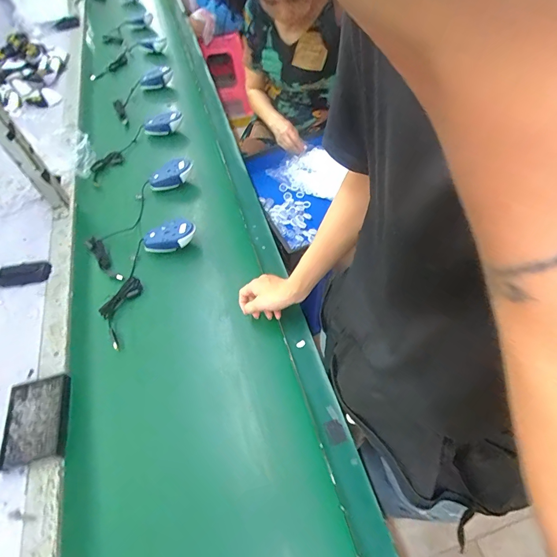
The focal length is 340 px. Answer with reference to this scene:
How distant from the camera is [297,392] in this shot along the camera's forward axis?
612 mm

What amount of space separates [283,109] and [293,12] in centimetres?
33.5

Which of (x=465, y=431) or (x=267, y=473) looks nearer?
(x=465, y=431)

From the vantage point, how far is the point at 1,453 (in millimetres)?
537

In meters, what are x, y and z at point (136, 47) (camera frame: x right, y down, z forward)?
(-0.560, -0.911, 1.353)

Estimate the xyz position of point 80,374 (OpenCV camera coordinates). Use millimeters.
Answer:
(-352, 172, 610)

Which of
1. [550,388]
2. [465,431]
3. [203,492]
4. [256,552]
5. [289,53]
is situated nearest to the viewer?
[550,388]

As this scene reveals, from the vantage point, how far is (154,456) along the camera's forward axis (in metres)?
0.56

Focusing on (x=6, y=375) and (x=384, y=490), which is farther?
(x=6, y=375)

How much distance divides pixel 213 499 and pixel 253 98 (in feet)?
3.82

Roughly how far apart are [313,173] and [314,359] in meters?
0.74

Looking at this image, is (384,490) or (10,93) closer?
(384,490)

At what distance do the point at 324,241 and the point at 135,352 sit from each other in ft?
1.36

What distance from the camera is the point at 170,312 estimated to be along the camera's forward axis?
0.70 metres

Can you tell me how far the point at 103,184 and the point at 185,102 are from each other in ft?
1.47

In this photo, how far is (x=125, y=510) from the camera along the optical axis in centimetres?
51.4

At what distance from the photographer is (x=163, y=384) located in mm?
625

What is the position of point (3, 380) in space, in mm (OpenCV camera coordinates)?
(-507, 187, 630)

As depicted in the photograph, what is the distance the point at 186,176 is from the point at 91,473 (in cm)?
66.9

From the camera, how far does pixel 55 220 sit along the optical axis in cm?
84.0

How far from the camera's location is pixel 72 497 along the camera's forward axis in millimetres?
515

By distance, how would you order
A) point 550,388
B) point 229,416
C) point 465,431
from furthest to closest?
1. point 229,416
2. point 465,431
3. point 550,388

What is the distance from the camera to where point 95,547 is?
1.577 ft
